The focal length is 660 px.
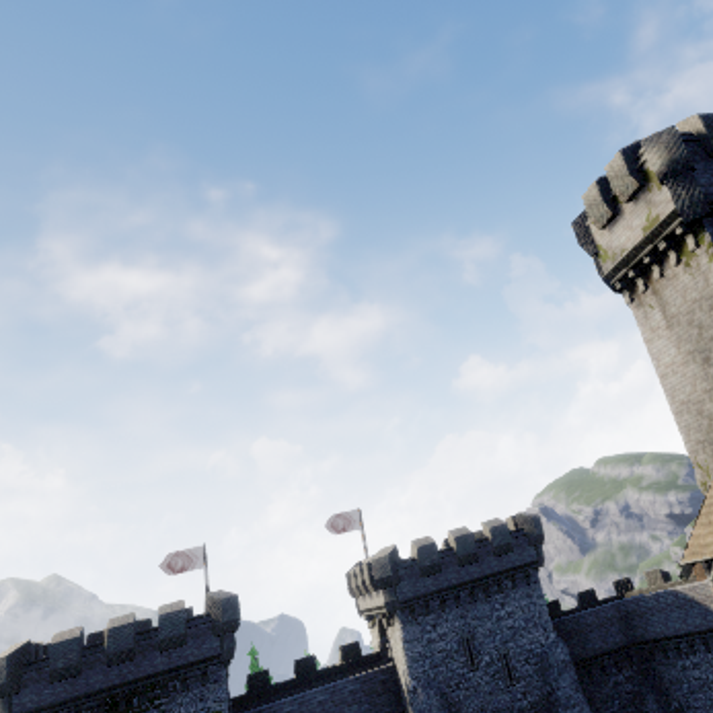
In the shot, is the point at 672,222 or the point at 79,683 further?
the point at 79,683

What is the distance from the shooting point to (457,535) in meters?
45.2

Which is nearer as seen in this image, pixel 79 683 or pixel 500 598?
pixel 79 683

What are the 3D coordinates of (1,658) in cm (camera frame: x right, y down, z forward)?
(-1719, 1444, 4020)

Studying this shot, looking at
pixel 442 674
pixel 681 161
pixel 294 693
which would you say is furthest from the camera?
pixel 294 693

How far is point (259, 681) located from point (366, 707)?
7.68 metres

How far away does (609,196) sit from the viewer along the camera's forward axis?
85.4 feet

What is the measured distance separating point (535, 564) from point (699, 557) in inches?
1040

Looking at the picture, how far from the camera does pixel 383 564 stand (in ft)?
145

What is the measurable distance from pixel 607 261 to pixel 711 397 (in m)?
7.30

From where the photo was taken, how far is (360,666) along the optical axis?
4887 centimetres

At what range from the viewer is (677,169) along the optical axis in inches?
869

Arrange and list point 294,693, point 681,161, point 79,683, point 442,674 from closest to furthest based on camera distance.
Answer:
point 681,161, point 79,683, point 442,674, point 294,693

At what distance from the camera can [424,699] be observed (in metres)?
42.3

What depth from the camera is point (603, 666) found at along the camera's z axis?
46.1m

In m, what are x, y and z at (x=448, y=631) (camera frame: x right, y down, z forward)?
(6.26, 16.49, 44.07)

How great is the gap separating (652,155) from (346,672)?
39737mm

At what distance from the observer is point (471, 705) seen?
42.9m

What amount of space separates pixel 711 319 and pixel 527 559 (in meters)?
27.4

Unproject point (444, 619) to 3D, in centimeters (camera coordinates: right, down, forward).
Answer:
(604, 1584, 4428)

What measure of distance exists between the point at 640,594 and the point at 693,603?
4.27 meters

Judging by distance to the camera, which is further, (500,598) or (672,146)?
(500,598)

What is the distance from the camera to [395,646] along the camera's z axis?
45255 millimetres
